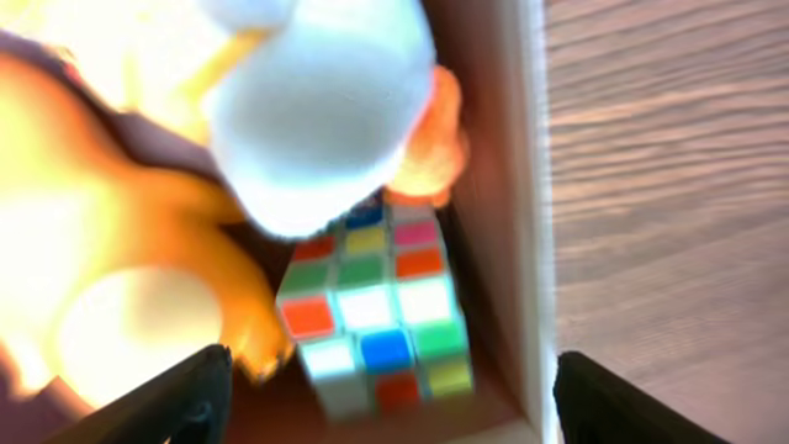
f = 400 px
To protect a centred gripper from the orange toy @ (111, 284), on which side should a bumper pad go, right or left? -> left
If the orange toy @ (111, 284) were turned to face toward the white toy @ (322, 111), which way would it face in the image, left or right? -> right
